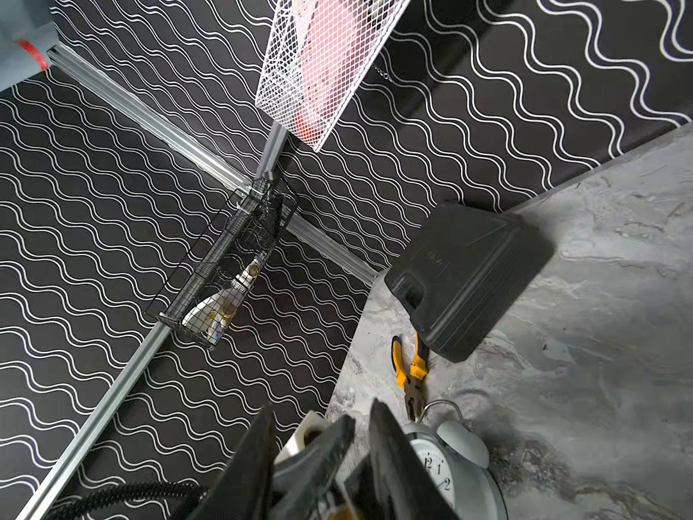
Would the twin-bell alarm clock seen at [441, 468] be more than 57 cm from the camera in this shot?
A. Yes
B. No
B.
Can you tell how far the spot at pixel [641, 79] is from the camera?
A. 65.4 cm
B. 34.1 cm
B.
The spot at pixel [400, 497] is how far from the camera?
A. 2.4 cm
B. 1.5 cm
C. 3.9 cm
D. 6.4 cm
D.
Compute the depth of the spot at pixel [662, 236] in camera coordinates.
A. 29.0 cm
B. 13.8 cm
A.
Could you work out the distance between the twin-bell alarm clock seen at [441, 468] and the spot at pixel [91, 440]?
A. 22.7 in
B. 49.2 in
A.
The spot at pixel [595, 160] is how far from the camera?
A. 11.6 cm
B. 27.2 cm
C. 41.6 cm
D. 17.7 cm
C.
